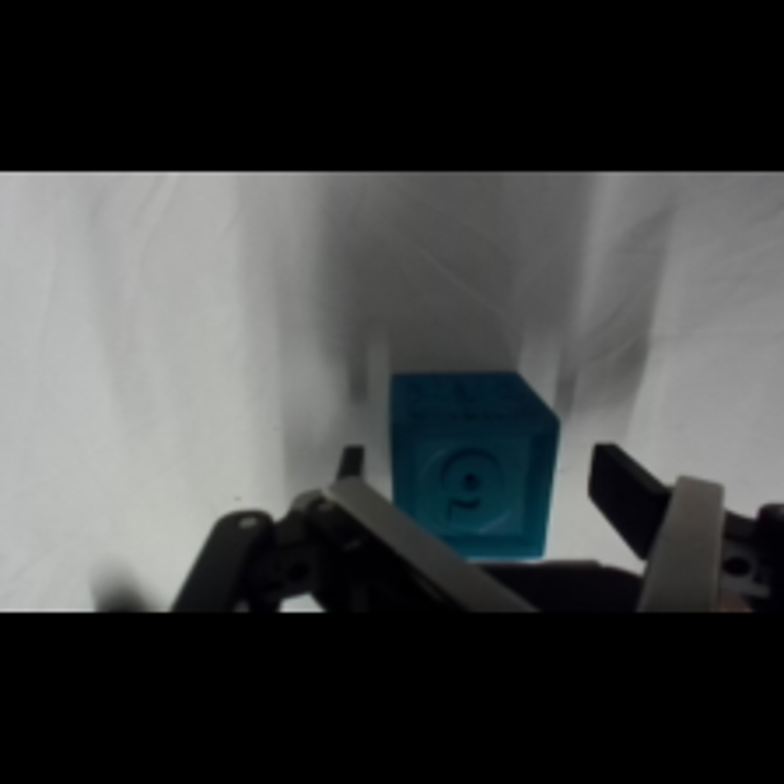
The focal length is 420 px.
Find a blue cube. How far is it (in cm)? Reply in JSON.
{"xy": [474, 456], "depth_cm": 14.4}
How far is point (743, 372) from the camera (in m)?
0.180
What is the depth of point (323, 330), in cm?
17.8
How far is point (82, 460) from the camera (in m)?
0.201
